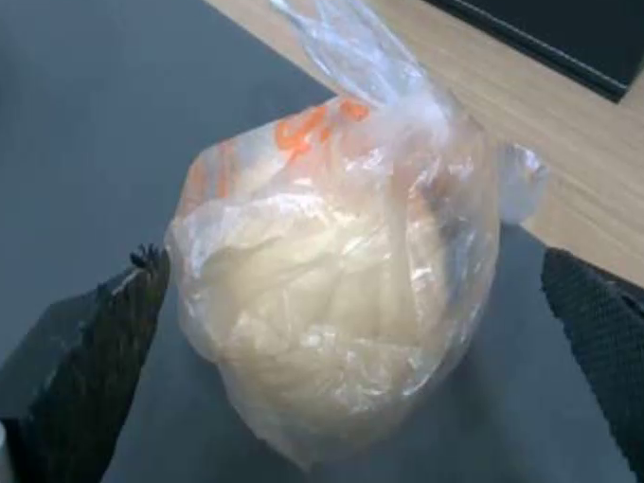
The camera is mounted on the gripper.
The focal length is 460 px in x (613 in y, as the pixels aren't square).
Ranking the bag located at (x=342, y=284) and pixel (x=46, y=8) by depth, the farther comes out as pixel (x=46, y=8).
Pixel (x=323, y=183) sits 11.4 cm from the camera.
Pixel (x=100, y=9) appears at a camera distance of 28.4 cm.
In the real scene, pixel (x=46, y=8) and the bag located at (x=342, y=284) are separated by 26.6 cm, point to point.
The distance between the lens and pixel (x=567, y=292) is 11.5 cm.
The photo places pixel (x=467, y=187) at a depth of 12.3 cm.
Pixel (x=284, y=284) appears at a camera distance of 10.9 cm.
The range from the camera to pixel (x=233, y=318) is 10.8 cm.
